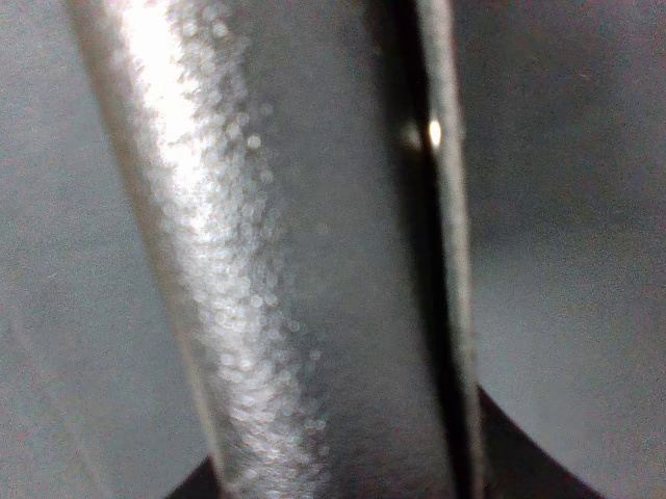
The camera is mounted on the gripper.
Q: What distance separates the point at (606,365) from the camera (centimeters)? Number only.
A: 28.6
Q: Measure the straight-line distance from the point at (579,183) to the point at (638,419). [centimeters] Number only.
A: 12.7
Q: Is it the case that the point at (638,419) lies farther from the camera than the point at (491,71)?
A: yes
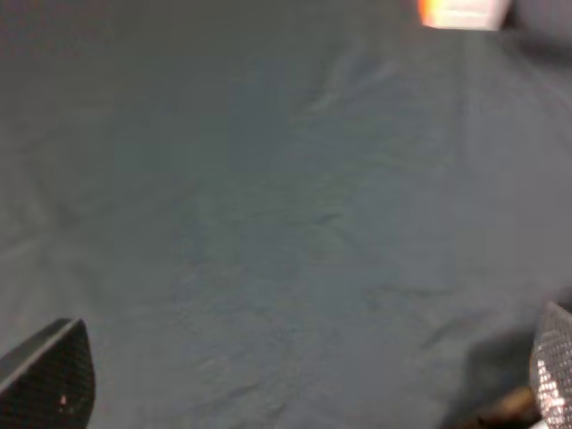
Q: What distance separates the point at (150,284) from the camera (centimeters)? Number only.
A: 35.4
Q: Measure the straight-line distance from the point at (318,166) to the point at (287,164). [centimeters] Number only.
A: 2.3
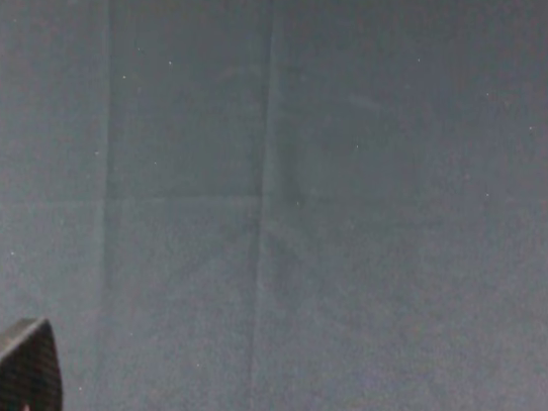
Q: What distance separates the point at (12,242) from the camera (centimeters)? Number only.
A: 38.0
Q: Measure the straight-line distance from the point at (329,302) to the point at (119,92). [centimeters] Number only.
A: 21.2
